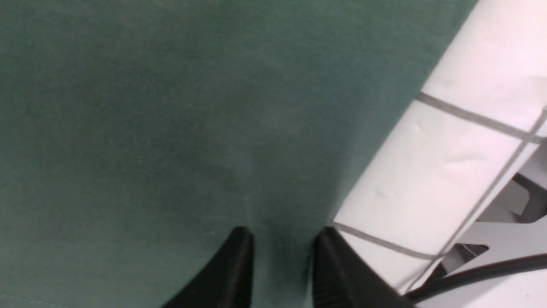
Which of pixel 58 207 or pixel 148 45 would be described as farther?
pixel 58 207

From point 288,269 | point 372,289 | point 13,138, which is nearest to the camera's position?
point 372,289

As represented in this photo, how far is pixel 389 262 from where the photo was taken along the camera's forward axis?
13.2 cm

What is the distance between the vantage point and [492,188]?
0.391 feet

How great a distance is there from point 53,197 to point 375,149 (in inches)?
3.77

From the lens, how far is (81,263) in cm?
12.7

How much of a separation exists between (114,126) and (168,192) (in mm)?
25

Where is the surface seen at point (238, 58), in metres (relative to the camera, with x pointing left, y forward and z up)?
(0.009, 0.098, 0.026)

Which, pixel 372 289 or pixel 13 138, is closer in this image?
pixel 372 289

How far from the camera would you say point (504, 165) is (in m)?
0.114

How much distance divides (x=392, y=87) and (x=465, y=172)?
0.037 meters

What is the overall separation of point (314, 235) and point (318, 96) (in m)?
0.046

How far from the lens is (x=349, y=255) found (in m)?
0.096

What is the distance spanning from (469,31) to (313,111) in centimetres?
4.2

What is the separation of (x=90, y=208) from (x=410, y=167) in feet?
0.316

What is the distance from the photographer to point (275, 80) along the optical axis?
0.101 metres

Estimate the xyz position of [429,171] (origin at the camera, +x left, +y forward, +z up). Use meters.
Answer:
(-0.046, 0.115, -0.004)

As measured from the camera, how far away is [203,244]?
4.97 inches

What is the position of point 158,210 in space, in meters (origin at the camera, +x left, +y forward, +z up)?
(0.036, 0.119, -0.016)

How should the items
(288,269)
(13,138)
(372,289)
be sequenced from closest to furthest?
1. (372,289)
2. (13,138)
3. (288,269)

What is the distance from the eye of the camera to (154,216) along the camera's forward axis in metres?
0.120

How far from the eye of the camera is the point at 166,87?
10.2cm

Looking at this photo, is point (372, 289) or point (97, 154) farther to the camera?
point (97, 154)
